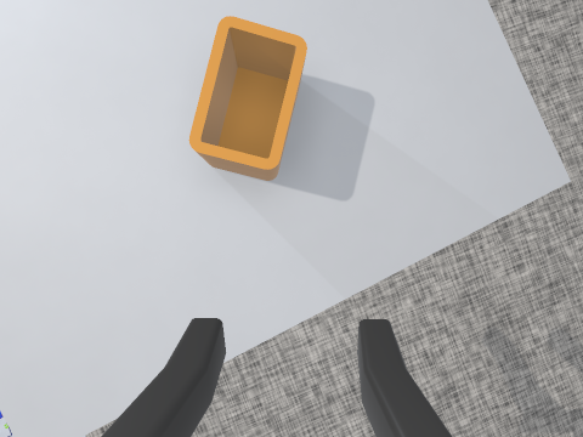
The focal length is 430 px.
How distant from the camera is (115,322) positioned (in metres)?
0.376

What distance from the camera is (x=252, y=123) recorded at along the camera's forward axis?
379 mm

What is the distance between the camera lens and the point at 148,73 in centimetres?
37.9

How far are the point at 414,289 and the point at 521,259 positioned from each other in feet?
0.358

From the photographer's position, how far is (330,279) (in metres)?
0.384

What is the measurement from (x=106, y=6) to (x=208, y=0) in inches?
3.37

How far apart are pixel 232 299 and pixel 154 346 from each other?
7.6 centimetres

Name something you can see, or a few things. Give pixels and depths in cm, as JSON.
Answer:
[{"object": "bin", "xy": [248, 97], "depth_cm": 38.0}]

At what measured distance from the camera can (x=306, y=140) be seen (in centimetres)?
38.5

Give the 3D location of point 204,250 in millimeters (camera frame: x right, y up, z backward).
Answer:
(-75, -28, -379)

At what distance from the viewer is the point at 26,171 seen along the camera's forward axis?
37.4 centimetres

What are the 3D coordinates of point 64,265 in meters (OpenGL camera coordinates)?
(-0.189, -0.039, -0.374)

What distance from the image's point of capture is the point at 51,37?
376 millimetres

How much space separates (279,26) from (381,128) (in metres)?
0.129

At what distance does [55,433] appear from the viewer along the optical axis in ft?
1.222
